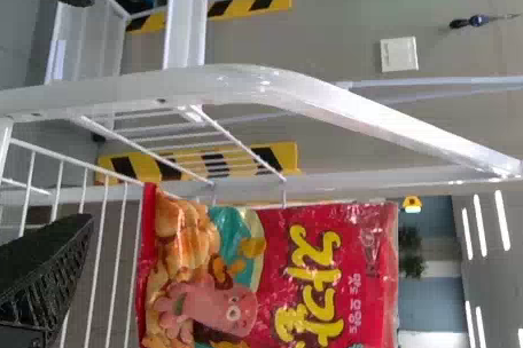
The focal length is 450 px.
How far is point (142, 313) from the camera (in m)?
0.347
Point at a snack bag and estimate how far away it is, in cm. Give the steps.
Pixel: (273, 295)
Edges: (137, 285), (396, 292)
Span in the image = sqrt((396 - 137)^2 + (292 - 285)^2) = 259 px
Real span: about 21.1 cm
Depth = focal length * real span / span in the image = 450 * 21.1 / 259 = 36.7 cm
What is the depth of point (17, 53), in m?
1.440
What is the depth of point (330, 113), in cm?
23.9
